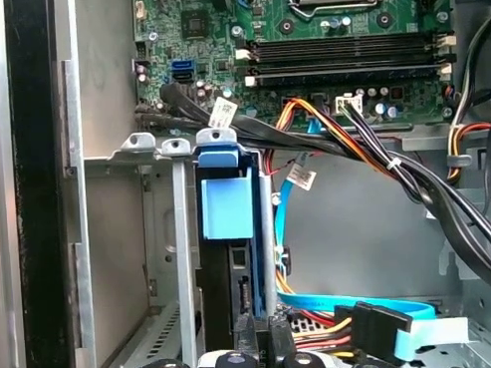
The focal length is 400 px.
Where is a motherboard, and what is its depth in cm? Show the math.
Position in the image: (259, 20)
Endpoints: (134, 30), (451, 30)
Size in the image = 451 - 134 = 317 px
Physical size ≈ 24.3 cm
Depth = focal length * physical size / size in the image = 400 * 24.3 / 317 = 30.7 cm
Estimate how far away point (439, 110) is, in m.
0.300
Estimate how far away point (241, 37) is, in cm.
30.6
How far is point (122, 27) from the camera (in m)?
0.290
